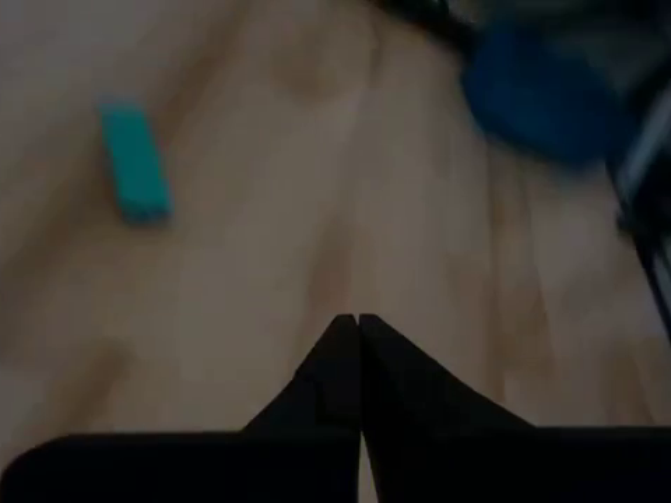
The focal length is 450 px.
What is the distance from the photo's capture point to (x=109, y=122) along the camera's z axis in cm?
24.5

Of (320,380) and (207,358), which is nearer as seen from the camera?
(320,380)

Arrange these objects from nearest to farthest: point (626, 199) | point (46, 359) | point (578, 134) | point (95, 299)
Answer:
point (46, 359) < point (95, 299) < point (578, 134) < point (626, 199)

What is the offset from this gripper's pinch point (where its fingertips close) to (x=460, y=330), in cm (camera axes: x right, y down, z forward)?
(7.6, 3.2, 18.9)

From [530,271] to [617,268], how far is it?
0.437ft

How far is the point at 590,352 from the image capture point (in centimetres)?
35.0

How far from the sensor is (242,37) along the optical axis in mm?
373

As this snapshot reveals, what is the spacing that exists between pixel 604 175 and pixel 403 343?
1.918 feet

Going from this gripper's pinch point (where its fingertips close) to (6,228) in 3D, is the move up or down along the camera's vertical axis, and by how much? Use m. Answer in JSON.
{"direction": "up", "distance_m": 0.031}

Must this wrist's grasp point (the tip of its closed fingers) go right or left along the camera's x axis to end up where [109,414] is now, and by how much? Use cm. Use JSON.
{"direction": "left", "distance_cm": 9.7}

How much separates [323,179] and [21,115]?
182 mm

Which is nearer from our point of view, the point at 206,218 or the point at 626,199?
the point at 206,218

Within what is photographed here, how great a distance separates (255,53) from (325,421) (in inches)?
14.35

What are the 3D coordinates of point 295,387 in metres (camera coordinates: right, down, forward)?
(-0.006, 0.021, 0.069)

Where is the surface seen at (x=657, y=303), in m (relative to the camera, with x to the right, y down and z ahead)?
(0.311, 0.051, 0.446)

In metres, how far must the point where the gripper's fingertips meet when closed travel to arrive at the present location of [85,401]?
0.13

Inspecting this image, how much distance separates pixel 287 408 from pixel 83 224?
19.8cm

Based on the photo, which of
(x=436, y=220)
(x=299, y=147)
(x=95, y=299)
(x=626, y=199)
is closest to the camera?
(x=95, y=299)

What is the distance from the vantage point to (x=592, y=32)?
0.57 meters

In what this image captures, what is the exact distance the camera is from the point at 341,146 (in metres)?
0.35

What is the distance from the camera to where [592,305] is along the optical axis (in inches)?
15.34

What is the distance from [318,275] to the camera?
26.9 centimetres

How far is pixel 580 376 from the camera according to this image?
330 millimetres

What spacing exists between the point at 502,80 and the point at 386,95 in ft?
0.38

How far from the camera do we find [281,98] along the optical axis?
0.35 metres

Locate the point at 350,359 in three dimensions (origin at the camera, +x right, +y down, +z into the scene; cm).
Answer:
(0.2, 1.9, 8.0)

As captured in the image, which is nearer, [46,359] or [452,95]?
[46,359]
